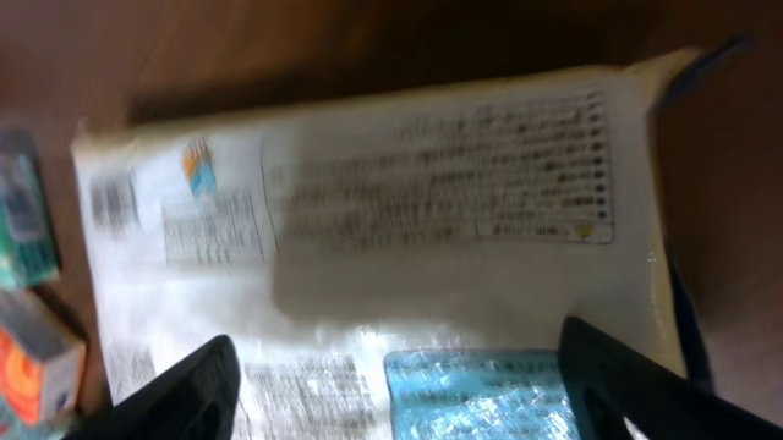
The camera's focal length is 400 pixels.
Which way must you shift to be aligned with the teal packet at pixel (28, 254): left or right? left
Along the direction of approach, how far does the teal packet at pixel (28, 254) lie ahead of the tips in meters? Leave out the unit. 0.118
